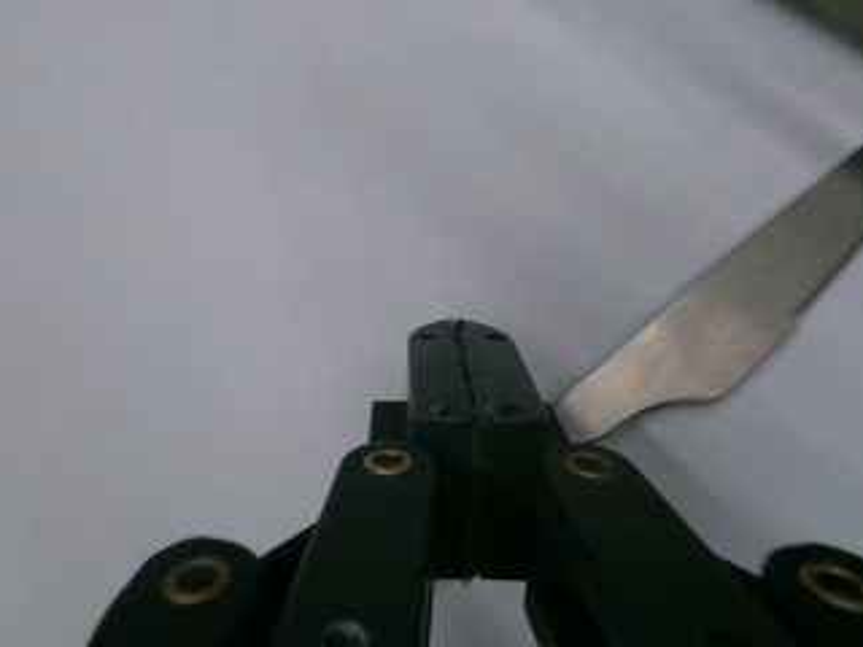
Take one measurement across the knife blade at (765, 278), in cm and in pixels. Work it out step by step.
True span: about 2.0 cm
Edges: (737, 246), (799, 317)
Apparent span = sqrt((799 - 737)^2 + (317 - 246)^2) = 94 px
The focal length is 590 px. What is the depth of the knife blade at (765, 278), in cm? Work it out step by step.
Depth = focal length * true span / apparent span = 590 * 2.0 / 94 = 12.6 cm
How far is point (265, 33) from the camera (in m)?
0.169
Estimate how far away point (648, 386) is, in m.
0.124
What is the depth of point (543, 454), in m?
0.075
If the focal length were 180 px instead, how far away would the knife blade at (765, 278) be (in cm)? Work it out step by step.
Depth = focal length * true span / apparent span = 180 * 2.0 / 94 = 3.8 cm
